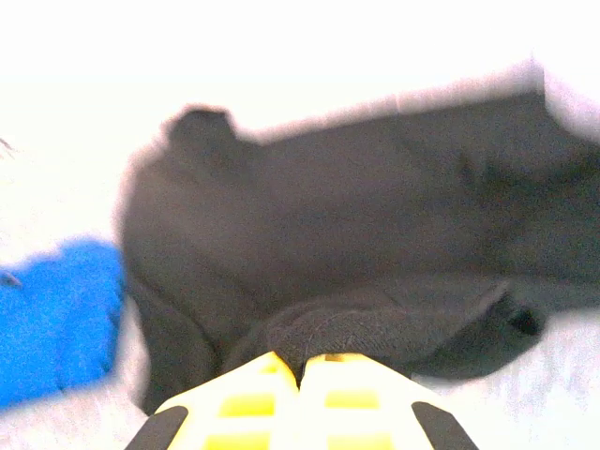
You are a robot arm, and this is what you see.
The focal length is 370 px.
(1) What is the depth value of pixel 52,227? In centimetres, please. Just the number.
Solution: 50.5
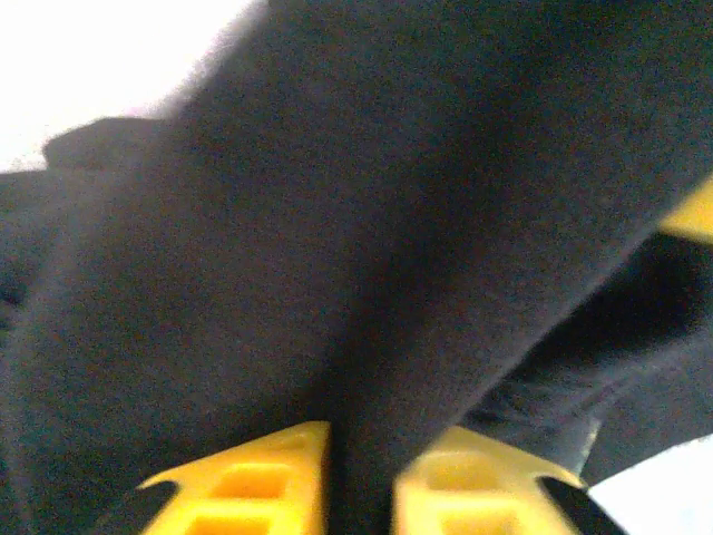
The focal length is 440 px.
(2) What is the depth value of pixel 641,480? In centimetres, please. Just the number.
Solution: 21.2
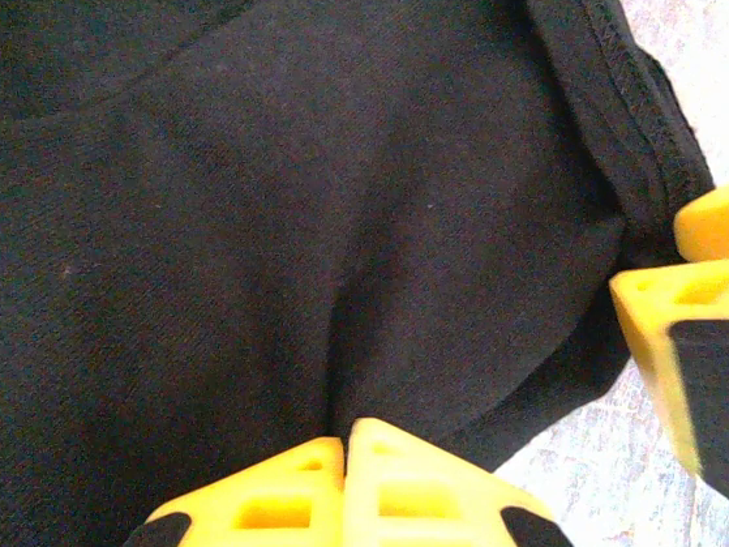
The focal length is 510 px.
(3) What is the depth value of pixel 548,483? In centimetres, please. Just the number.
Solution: 13.1
